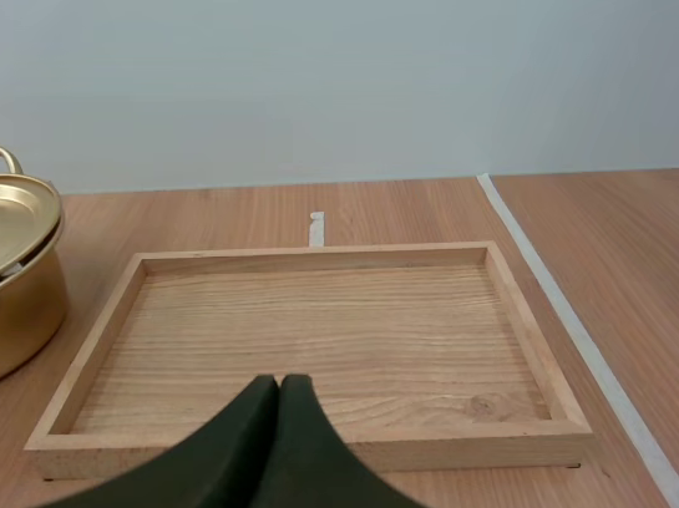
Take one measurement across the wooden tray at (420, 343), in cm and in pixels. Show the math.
True size ≈ 25.9 cm
Edge pixels: (70, 367), (551, 353)
Apparent size = √((551 − 70)² + (367 − 353)²) = 481 px
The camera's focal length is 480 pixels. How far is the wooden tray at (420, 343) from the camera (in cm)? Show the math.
Depth = focal length × true size ÷ apparent size = 480 × 25.9 ÷ 481 = 25.8 cm
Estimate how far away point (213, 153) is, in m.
0.460
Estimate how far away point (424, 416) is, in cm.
24.5
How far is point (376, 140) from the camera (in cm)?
45.4
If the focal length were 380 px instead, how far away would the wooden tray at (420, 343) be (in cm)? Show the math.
Depth = focal length × true size ÷ apparent size = 380 × 25.9 ÷ 481 = 20.5 cm
